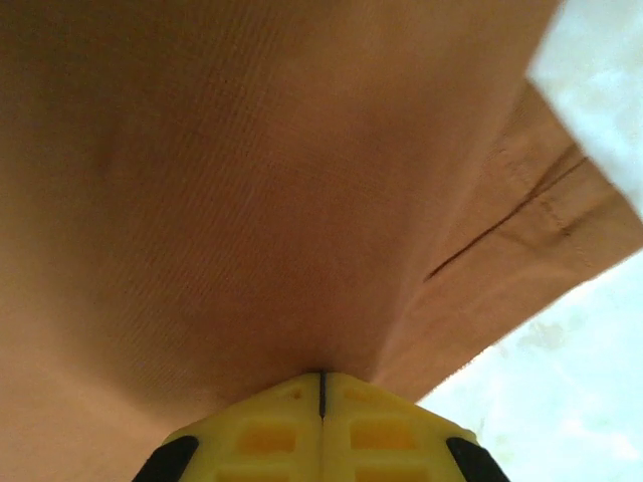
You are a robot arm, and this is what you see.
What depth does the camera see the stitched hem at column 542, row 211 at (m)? 0.128 metres
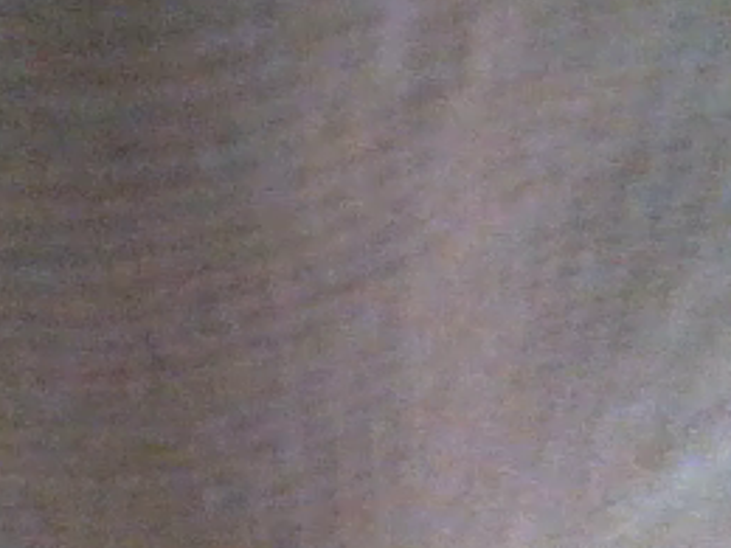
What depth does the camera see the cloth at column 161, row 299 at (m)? 0.065 metres
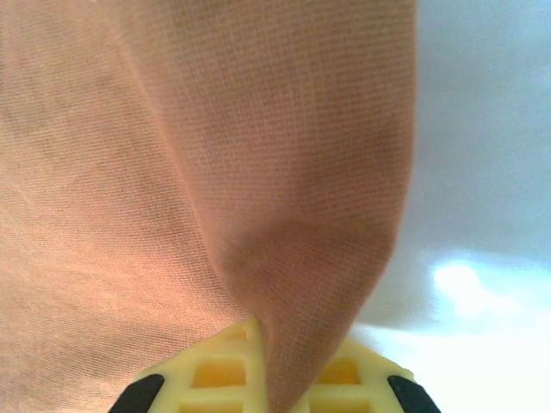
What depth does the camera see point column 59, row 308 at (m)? 0.122 metres
